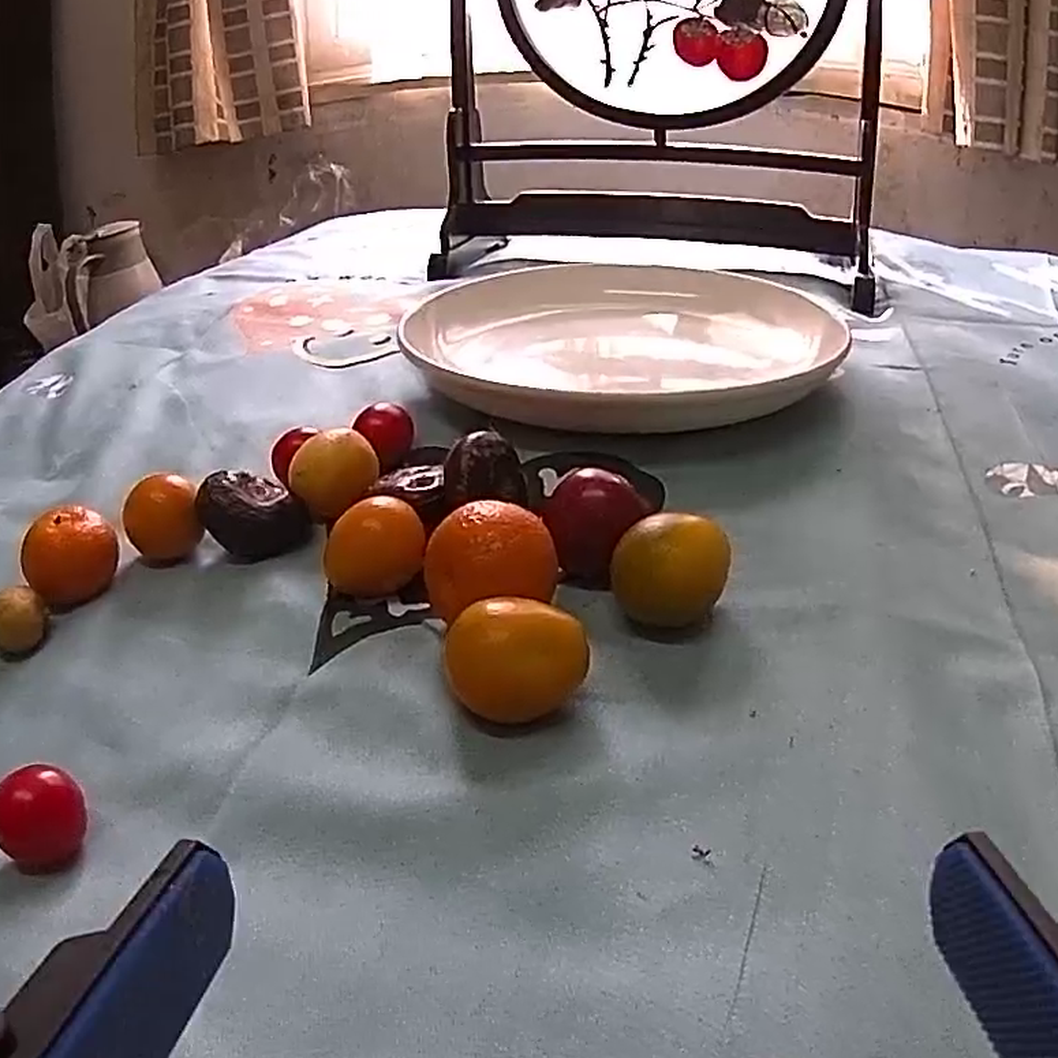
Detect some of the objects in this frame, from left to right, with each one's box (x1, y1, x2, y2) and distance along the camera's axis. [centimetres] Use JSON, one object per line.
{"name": "orange citrus fruit", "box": [20, 504, 119, 607], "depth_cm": 29.2}
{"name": "white pitcher", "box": [61, 220, 162, 328], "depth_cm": 100.3}
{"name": "orange citrus fruit", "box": [121, 472, 202, 562], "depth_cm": 31.3}
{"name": "dark wrinkled fruit", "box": [197, 471, 313, 561], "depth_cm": 31.4}
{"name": "orange citrus fruit", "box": [287, 429, 381, 521], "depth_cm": 33.5}
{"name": "orange citrus fruit", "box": [324, 496, 427, 599], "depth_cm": 29.3}
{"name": "red cherry tomato", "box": [351, 401, 416, 470], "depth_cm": 38.2}
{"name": "dark wrinkled fruit", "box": [369, 464, 452, 528], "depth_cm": 32.8}
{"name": "white oval plate", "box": [399, 265, 852, 433], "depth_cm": 49.5}
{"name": "orange citrus fruit", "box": [423, 500, 558, 624], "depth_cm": 26.4}
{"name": "dark wrinkled fruit", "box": [442, 430, 530, 512], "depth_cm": 31.7}
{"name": "orange citrus fruit", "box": [444, 597, 590, 725], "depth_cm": 23.7}
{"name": "orange citrus fruit", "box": [610, 512, 730, 628], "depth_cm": 27.1}
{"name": "red cherry tomato", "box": [672, 16, 719, 67], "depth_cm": 55.5}
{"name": "red cherry tomato", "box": [715, 29, 769, 82], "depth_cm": 54.9}

